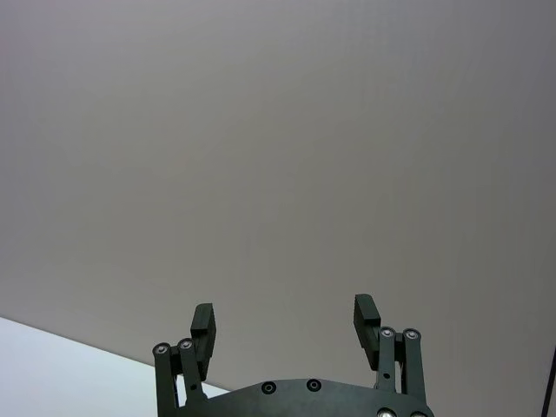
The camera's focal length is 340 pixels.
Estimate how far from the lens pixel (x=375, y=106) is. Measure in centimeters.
Maybe 33.0cm.
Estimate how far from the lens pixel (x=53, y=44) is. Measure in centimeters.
Maybe 45.3cm.
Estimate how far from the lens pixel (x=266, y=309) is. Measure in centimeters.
Maybe 38.9cm.
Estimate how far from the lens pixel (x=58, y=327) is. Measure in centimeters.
Maybe 50.2cm.
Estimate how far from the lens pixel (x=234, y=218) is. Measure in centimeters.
Maybe 39.3cm.
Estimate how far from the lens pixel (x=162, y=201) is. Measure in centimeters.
Maybe 42.5cm.
